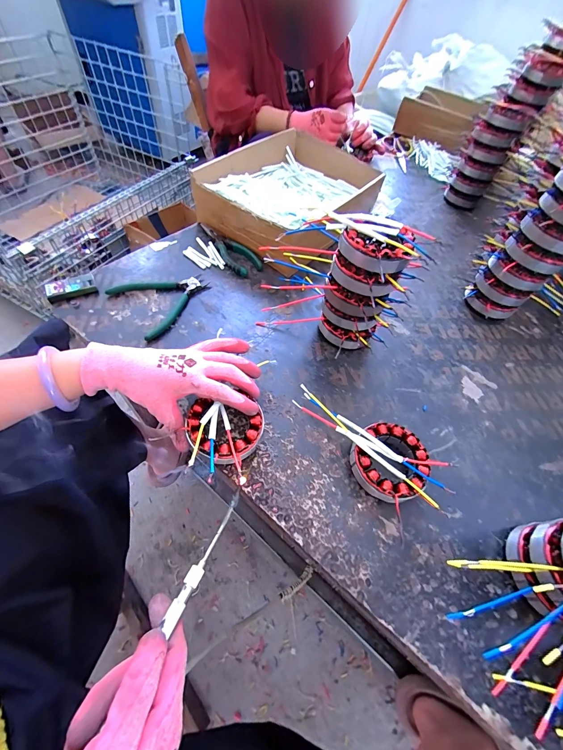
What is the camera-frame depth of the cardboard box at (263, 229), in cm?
60.2
